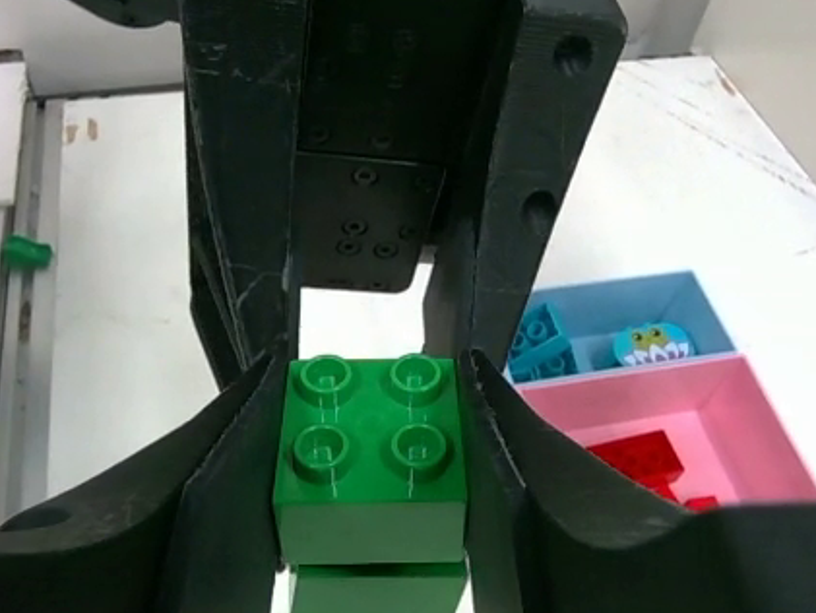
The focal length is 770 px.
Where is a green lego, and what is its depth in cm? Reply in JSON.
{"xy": [371, 487], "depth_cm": 12.4}
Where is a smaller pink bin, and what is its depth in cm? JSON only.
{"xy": [712, 410], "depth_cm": 54.6}
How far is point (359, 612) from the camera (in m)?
0.144
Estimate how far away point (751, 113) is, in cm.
80.7
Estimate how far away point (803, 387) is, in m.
0.588
